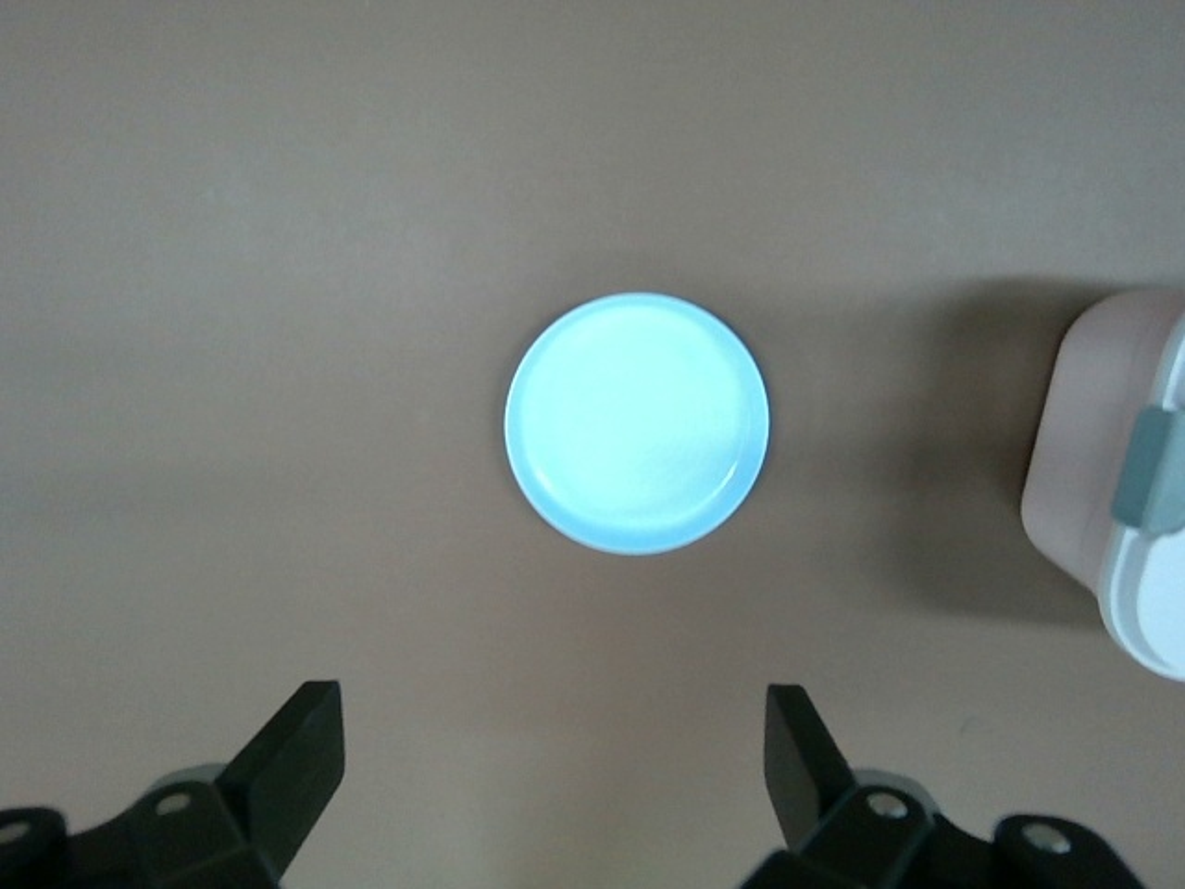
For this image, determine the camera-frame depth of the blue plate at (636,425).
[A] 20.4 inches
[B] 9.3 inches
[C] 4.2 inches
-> A
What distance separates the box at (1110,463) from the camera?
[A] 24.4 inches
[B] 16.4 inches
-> B
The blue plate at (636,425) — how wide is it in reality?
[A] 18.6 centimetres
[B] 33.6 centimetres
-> A
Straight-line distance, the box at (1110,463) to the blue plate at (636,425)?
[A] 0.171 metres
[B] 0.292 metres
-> B
